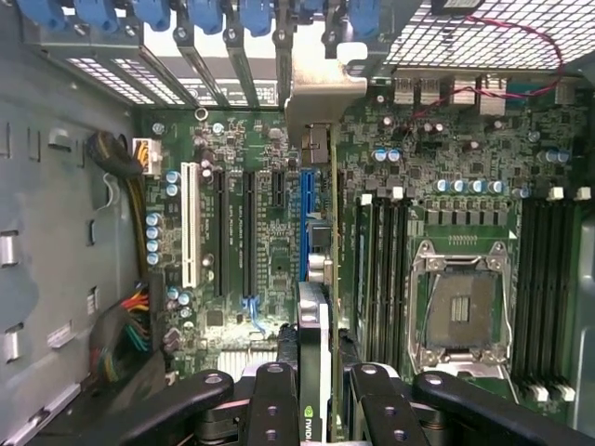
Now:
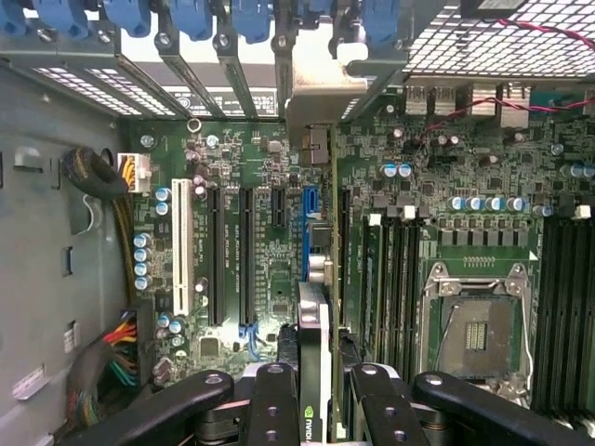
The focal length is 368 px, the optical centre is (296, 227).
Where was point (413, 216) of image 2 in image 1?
[401, 197]
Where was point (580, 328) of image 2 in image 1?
[556, 301]
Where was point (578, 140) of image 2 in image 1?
[553, 128]
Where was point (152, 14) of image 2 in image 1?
[172, 11]
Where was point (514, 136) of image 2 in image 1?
[494, 123]
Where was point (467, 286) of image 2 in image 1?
[451, 262]
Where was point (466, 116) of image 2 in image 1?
[449, 105]
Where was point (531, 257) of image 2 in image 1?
[510, 236]
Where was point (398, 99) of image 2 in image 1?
[387, 90]
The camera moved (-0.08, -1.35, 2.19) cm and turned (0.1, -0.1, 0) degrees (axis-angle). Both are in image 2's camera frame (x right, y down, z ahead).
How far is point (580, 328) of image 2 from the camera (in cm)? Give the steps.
Same point in image 1: (556, 301)
Lens distortion: small
Without the rotation = (556, 301) rotated by (-0.1, 0.1, 0) degrees = (557, 302)
Shift in y = 302 - 328 = -26 px
Pixels from centre = 302 - 227 = 75 px
Depth = (focal length * move down - pixels from centre * move ahead) / shift = (368 * (-1.35) - 75 * 2.19) / (-26) = (-496.8 - 164.25) / (-26) = -661.05 / (-26) = 25.4 cm
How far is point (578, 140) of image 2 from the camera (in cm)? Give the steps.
Same point in image 1: (553, 128)
Lens distortion: small
Without the rotation = (553, 128) rotated by (-0.1, 0.1, 0) degrees = (554, 129)
Shift in x = 554 - 578 = -24 px
Pixels from centre = 554 - 296 = 258 px
Depth = (focal length * move right - pixels from centre * move ahead) / shift = (368 * (-0.08) - 258 * 2.19) / (-24) = (-29.44 - 565.02) / (-24) = -594.46 / (-24) = 24.8 cm
